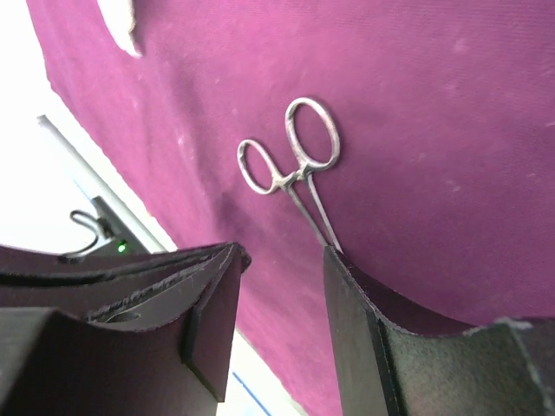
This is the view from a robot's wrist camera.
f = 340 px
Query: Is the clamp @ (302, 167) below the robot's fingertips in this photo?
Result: No.
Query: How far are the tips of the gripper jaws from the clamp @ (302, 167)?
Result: The clamp @ (302, 167) is 3.9 cm away.
